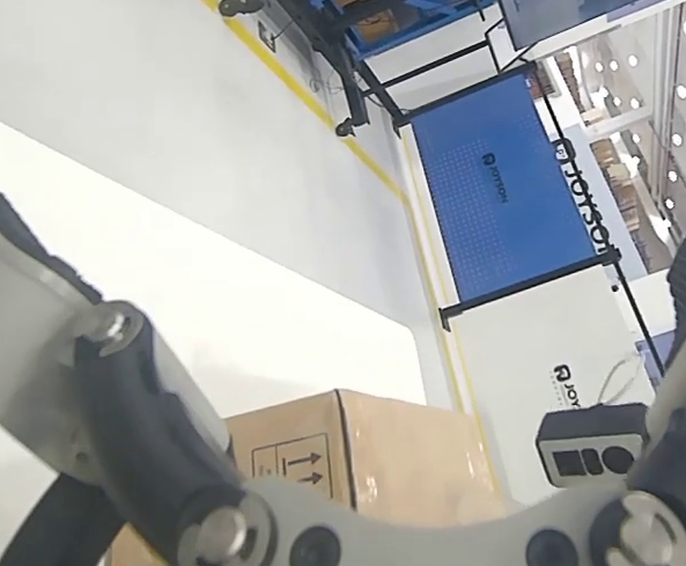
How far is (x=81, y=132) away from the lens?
52.03 inches

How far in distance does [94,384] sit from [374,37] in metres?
3.46

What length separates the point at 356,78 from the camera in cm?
321.6

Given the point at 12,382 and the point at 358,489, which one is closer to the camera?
the point at 12,382

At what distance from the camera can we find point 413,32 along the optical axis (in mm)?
3233

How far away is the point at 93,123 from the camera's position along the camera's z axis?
1.37 m

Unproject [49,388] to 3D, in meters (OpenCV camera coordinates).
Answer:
(-0.041, 0.014, 0.089)

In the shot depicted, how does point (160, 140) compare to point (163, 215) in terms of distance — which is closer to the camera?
point (163, 215)

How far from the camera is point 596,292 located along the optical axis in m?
3.09

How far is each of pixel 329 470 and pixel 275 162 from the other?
1927mm

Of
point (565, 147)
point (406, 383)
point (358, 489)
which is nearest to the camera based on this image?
point (358, 489)

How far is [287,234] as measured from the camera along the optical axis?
2074 mm

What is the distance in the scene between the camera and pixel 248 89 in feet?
6.93

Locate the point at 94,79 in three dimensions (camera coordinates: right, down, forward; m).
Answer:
(-0.623, -0.503, 1.403)

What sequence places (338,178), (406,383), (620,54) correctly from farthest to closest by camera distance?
(620,54), (338,178), (406,383)

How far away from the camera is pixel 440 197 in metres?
3.72

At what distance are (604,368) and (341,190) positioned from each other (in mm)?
1722

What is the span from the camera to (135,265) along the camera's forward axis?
456 millimetres

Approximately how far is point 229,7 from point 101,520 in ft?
7.49

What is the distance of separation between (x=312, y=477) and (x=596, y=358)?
9.949ft

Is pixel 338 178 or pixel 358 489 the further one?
pixel 338 178

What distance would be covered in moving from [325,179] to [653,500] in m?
2.54

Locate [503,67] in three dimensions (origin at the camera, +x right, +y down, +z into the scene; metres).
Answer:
(1.038, -1.392, 3.370)
